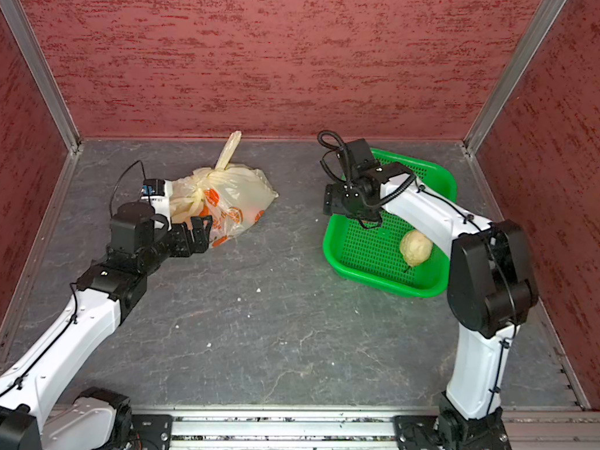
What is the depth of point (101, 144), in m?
1.237
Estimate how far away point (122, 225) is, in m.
0.614
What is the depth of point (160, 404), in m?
0.792
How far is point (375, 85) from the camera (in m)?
1.121
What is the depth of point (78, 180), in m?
1.148
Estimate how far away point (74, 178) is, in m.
1.163
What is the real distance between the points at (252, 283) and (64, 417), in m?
0.473
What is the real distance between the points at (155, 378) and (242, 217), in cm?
38.7
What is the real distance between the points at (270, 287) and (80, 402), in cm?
44.5
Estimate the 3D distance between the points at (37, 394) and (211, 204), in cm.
57.7
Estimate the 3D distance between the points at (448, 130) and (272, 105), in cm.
55.0
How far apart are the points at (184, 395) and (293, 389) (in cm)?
21.0
